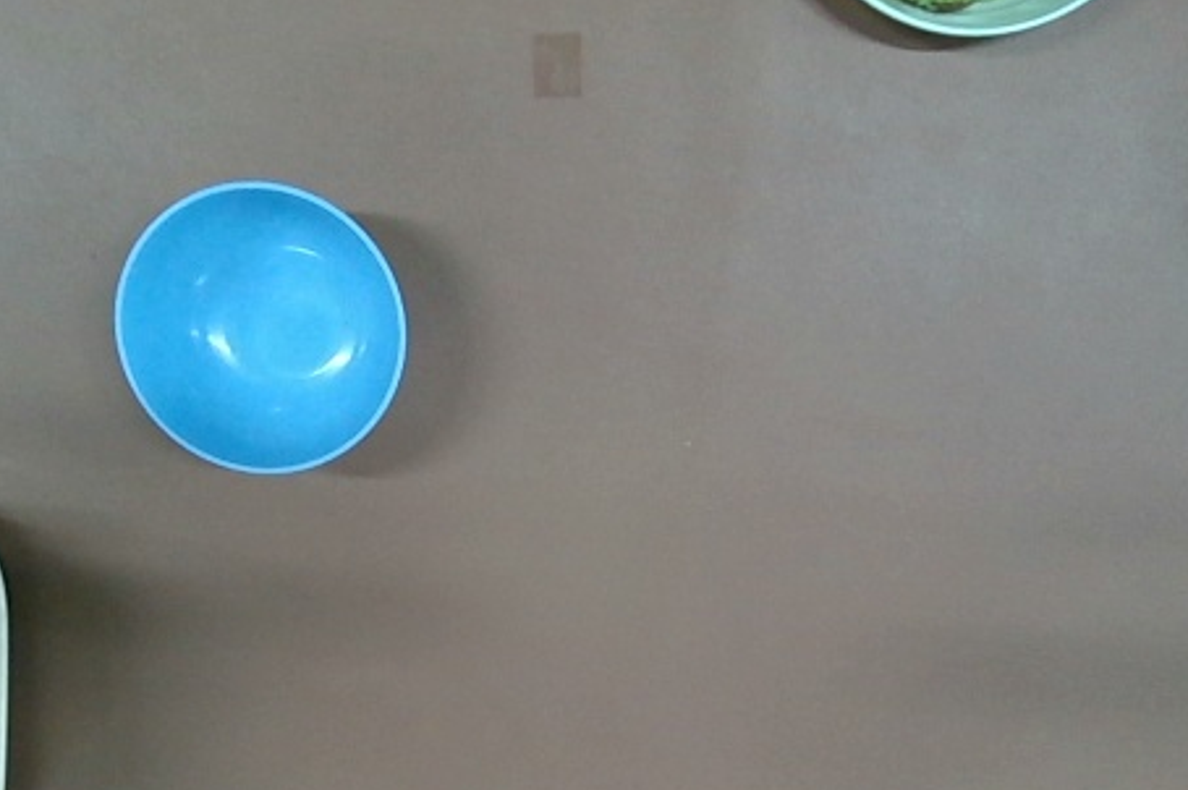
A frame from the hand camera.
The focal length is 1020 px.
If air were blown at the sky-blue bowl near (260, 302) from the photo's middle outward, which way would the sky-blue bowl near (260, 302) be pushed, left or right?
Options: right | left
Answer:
left
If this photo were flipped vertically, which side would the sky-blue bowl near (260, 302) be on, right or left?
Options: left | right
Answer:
left
